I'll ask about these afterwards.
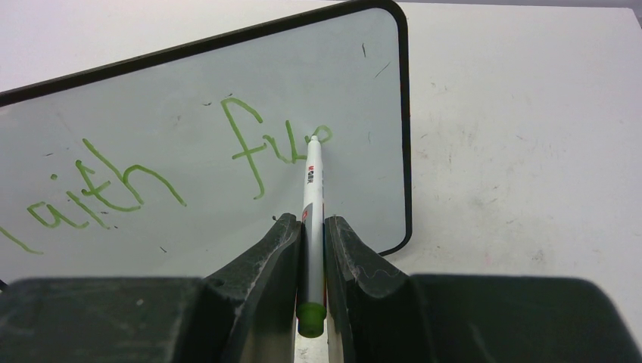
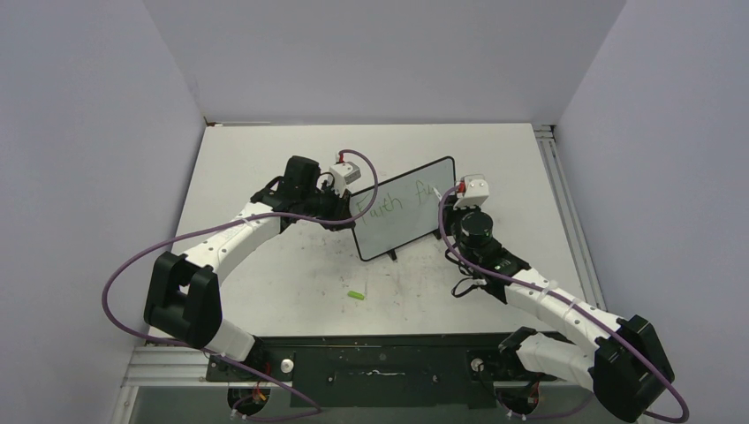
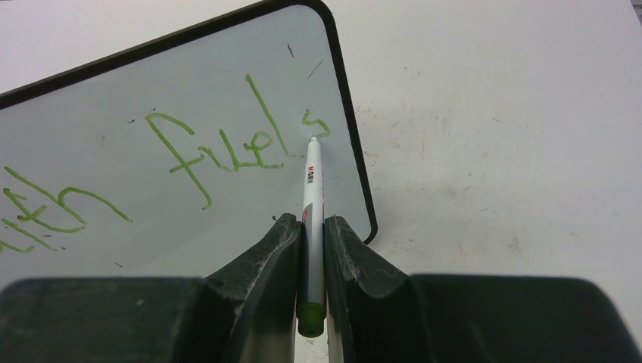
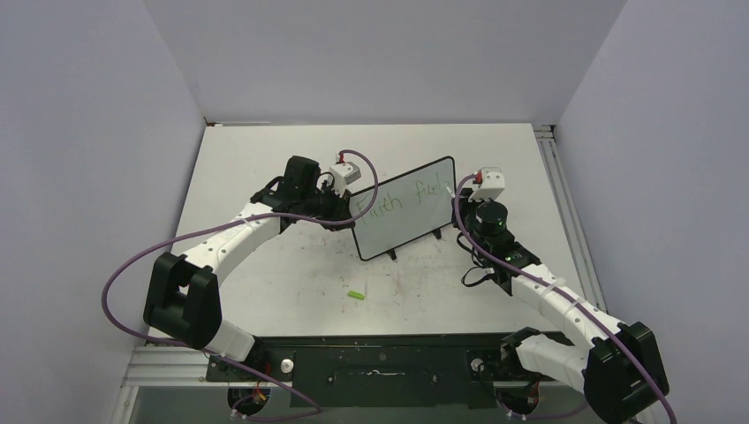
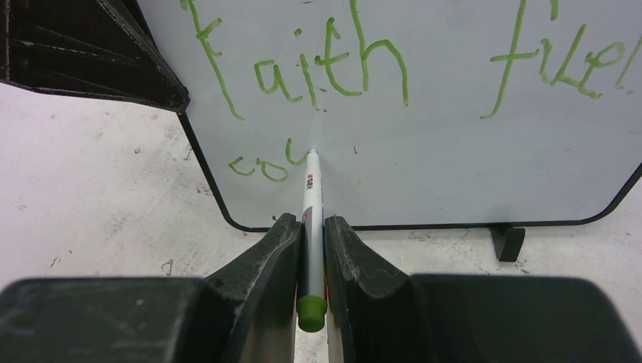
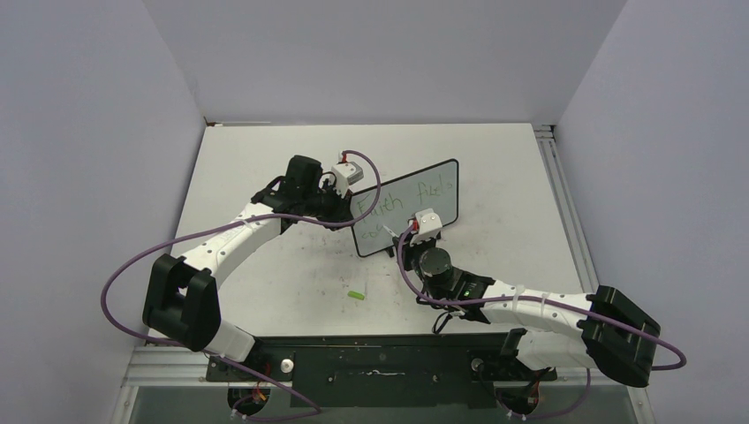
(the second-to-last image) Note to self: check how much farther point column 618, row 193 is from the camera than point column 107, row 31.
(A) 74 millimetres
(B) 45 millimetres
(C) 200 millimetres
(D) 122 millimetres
A
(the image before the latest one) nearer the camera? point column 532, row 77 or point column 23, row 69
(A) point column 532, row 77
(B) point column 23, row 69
B
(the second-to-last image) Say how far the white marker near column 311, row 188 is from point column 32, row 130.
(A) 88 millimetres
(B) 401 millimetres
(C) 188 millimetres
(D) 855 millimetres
B
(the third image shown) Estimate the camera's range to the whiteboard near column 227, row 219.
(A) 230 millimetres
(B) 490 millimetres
A
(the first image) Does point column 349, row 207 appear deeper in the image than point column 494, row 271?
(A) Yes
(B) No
B
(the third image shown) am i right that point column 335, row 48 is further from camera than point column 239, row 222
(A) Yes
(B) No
B
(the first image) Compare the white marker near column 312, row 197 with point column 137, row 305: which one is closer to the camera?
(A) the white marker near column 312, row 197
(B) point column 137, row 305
B
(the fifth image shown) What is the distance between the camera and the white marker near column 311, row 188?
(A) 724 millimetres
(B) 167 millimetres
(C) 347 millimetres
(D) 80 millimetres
B
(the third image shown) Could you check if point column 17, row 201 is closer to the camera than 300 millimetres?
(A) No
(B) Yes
B
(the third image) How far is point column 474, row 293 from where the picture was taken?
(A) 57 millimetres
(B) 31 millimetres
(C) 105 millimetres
B
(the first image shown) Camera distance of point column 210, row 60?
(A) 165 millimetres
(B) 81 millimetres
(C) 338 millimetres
A
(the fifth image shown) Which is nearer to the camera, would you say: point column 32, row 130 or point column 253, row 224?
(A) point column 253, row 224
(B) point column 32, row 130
A
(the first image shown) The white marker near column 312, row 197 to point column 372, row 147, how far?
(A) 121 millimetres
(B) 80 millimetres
B
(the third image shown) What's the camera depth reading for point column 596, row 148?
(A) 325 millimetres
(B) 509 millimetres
A
